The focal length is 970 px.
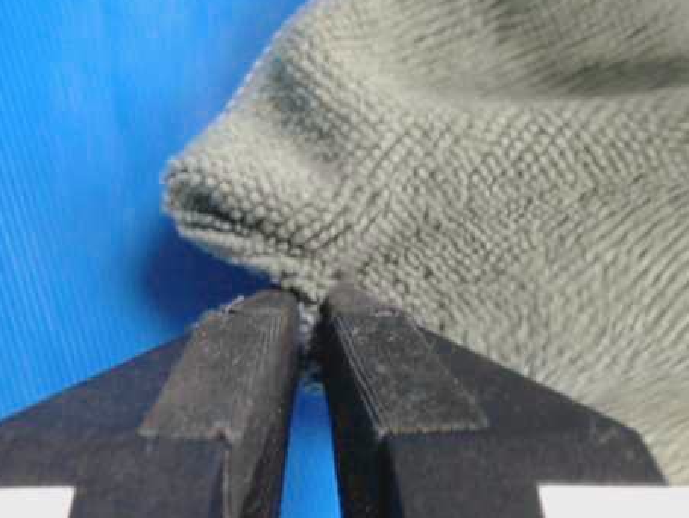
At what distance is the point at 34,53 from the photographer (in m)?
0.157

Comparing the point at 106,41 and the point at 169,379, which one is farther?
the point at 106,41

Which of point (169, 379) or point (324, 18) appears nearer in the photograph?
point (169, 379)

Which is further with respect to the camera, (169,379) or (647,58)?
(647,58)

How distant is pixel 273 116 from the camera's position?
160 mm

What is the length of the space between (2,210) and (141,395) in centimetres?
7.6

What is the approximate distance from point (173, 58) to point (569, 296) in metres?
0.077

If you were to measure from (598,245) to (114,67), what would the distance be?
8.6 centimetres

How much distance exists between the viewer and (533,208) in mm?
163

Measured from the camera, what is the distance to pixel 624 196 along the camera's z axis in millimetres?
165

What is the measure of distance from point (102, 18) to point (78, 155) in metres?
0.023

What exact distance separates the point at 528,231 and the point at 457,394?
0.077m

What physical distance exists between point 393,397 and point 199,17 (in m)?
0.091

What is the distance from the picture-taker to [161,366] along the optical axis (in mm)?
100

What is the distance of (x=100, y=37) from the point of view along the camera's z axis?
15.8cm

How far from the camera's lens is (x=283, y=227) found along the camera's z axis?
0.153m

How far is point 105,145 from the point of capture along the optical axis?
0.513 feet

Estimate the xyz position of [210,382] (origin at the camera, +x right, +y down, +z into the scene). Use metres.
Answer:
(-0.013, 0.012, 0.096)

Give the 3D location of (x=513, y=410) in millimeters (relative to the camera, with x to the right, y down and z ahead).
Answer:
(15, 14, 87)

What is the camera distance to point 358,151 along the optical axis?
15.8cm

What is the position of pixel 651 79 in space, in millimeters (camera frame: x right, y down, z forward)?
(53, -31, 169)
